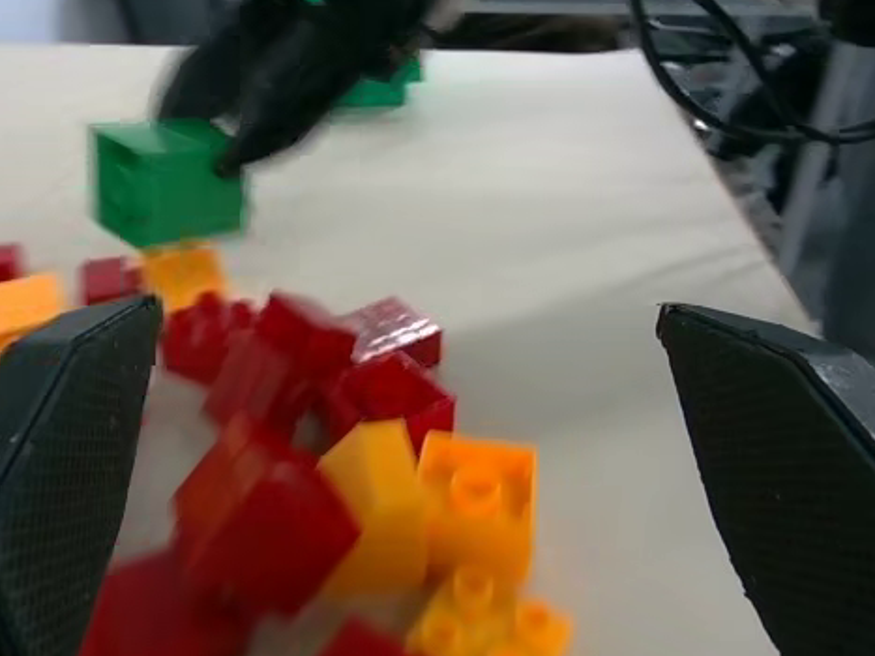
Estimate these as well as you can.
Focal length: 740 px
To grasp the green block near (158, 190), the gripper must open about 5.2 centimetres.
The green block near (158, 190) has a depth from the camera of 24.6 centimetres.
